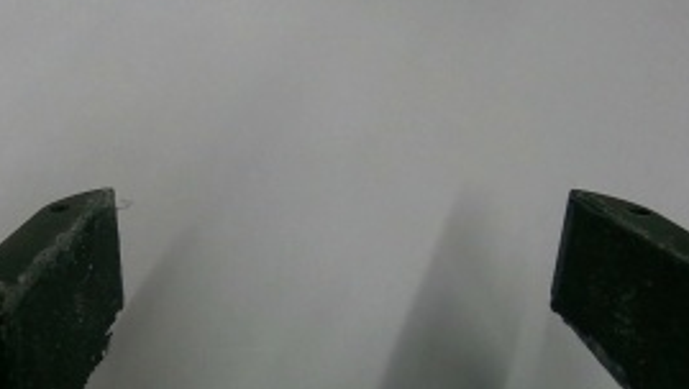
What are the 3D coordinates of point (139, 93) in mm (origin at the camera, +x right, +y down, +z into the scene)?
(-50, -25, 131)

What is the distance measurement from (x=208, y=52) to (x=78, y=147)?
4.2cm

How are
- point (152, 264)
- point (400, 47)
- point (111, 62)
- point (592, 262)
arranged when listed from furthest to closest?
point (400, 47), point (111, 62), point (152, 264), point (592, 262)

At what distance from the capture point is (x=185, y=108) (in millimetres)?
132

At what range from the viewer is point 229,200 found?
0.399 ft

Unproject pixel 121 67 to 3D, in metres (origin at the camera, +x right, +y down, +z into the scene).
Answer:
(-0.056, -0.032, 0.134)

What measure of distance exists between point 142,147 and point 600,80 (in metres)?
0.129

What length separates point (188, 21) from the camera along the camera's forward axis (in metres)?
0.146

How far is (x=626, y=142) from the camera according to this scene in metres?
0.156

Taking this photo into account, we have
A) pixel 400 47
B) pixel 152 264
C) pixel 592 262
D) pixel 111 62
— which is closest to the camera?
pixel 592 262

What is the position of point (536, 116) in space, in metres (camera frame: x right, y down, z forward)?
(0.051, -0.021, 0.154)

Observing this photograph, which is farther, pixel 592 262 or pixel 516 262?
pixel 516 262

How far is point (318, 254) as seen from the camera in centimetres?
12.0

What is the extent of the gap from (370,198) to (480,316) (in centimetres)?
3.5

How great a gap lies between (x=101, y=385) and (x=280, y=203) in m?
0.052

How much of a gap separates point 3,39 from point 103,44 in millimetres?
25

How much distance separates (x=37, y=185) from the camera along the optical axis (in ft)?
0.372

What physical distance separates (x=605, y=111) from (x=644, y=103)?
0.014m

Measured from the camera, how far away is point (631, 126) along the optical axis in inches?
6.29

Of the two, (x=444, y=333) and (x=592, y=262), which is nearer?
(x=592, y=262)

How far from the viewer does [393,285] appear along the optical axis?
0.120 m

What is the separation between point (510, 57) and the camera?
0.164m

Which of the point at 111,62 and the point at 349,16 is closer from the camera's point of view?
the point at 111,62
